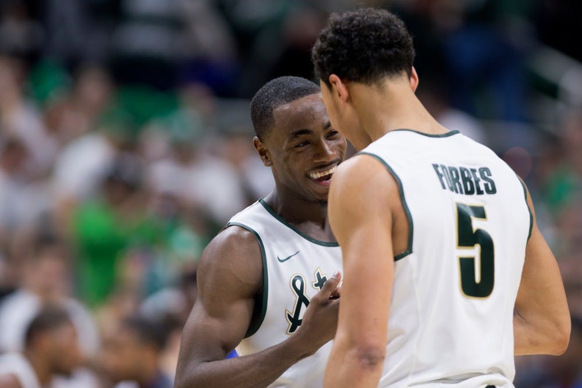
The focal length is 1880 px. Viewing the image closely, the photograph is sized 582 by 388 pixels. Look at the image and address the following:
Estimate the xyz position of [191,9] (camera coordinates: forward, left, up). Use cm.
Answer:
(2598, 138, 254)

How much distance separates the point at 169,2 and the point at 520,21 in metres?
4.77

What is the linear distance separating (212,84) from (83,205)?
542cm

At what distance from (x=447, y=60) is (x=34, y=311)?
7.99m

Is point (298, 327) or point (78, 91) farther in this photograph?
point (78, 91)

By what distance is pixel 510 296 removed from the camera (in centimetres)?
651

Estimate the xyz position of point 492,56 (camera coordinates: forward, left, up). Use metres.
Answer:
(23.28, -2.49, 1.70)

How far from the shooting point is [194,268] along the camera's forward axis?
17266 millimetres

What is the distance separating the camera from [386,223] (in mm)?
5918

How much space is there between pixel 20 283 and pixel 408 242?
12323mm

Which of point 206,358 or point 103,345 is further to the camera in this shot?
point 103,345

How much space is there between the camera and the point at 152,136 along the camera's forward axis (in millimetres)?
23187

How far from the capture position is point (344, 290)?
234 inches

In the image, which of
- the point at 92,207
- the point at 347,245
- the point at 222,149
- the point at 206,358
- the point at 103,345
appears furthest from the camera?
the point at 222,149

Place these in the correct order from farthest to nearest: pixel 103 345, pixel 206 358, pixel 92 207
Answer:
1. pixel 92 207
2. pixel 103 345
3. pixel 206 358

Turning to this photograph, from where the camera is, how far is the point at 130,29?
25641 mm

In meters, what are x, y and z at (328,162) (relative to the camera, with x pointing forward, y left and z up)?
(7.67, -0.15, 0.13)

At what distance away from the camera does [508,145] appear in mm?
22641

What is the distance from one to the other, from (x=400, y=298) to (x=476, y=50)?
56.8ft

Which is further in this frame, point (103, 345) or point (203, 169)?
point (203, 169)

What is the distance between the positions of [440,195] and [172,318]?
9304 mm

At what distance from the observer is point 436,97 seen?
19.8 meters

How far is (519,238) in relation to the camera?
6496 mm
